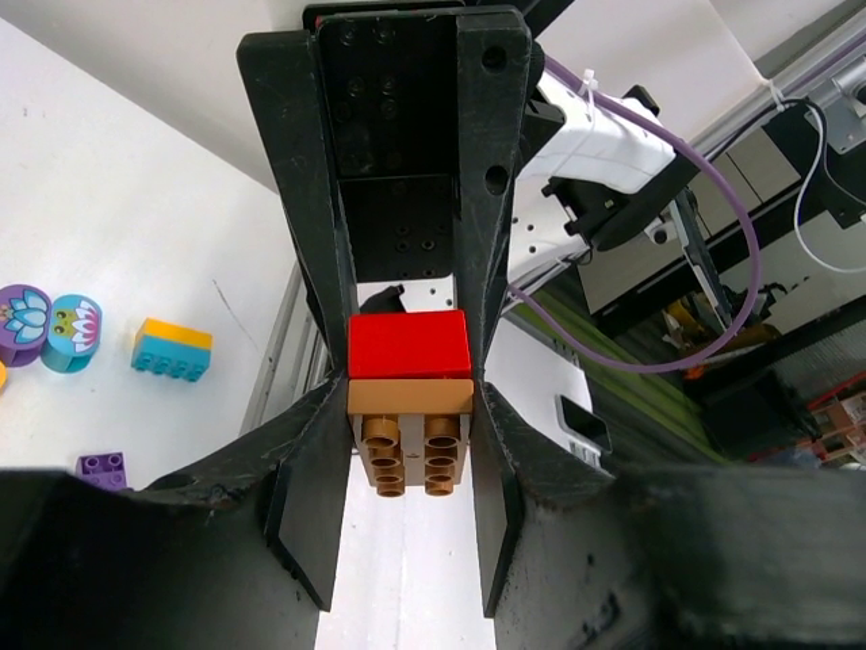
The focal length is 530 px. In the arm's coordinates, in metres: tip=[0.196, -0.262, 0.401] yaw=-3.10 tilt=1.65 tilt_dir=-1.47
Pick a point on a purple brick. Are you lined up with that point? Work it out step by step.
Purple brick: pixel (103, 470)
Spot straight below the gripper: (411, 389)
Gap right in the picture ~ -0.040 m
Gap up in the picture ~ 0.123 m, after correcting for the viewing angle (in raw pixels, the point is below the landing spot)
Picture right, in the arm's axes = (cos(yaw), sin(yaw)) = (cos(-3.10), sin(-3.10)) = (-0.999, -0.042)
Picture up, in the arm's axes = (-sin(yaw), cos(yaw)) = (0.042, -0.999)
Move = gap right * picture right + gap up * picture up = -0.040 * (-0.999, -0.042) + 0.123 * (0.042, -0.999) = (0.045, -0.121) m
New position = tip + move = (0.196, -0.262) + (0.045, -0.121) = (0.241, -0.383) m
Distance to move = sqrt(0.045**2 + (-0.121)**2) = 0.129 m
Lined up (within 0.02 m)? 0.129 >= 0.02, so no
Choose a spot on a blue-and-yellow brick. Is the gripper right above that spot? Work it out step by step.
Blue-and-yellow brick: pixel (172, 351)
Spot straight below the gripper: (411, 389)
Gap right in the picture ~ -0.034 m
Gap up in the picture ~ 0.245 m
Picture right, in the arm's axes = (cos(yaw), sin(yaw)) = (cos(-3.10), sin(-3.10)) = (-0.999, -0.042)
Picture up, in the arm's axes = (-sin(yaw), cos(yaw)) = (0.042, -0.999)
Move = gap right * picture right + gap up * picture up = -0.034 * (-0.999, -0.042) + 0.245 * (0.042, -0.999) = (0.044, -0.243) m
New position = tip + move = (0.196, -0.262) + (0.044, -0.243) = (0.240, -0.505) m
Distance to move = sqrt(0.044**2 + (-0.243)**2) = 0.247 m
Lined up (within 0.02 m)? 0.247 >= 0.02, so no
